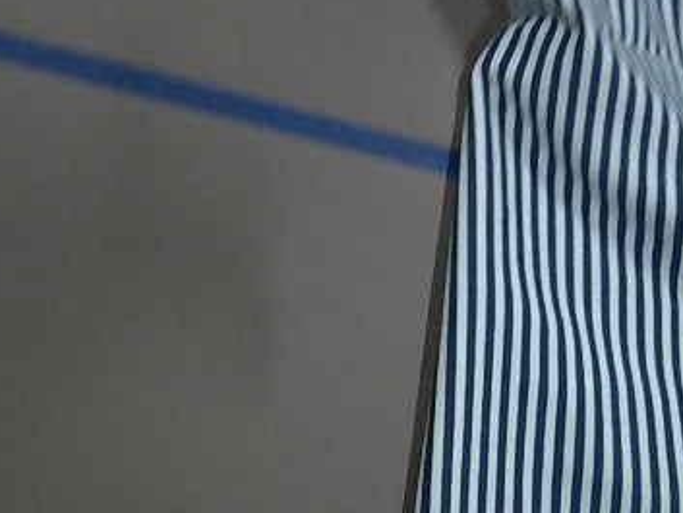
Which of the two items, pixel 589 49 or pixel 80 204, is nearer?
pixel 80 204

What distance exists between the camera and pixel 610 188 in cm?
29.9

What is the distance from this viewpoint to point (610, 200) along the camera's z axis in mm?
300

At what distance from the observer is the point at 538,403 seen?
28.7cm

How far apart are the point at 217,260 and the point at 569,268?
116mm

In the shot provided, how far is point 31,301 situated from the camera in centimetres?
27.0

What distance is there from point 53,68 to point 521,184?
0.156m

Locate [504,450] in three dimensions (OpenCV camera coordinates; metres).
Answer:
(0.051, 0.061, 0.283)

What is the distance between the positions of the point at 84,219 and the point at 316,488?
0.109 metres

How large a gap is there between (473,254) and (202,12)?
0.120m

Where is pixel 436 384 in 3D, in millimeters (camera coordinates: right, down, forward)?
(30, 40, 285)

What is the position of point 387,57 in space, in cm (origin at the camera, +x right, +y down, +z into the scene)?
(1.6, -6.8, 30.4)

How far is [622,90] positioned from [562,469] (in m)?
0.127

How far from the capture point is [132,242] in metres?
0.278

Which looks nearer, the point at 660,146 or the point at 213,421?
the point at 213,421

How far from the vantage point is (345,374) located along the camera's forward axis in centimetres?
28.2

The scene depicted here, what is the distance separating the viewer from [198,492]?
0.880ft

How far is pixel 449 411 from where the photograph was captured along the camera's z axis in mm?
283

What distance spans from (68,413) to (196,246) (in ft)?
0.204

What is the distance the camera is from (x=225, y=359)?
0.277m
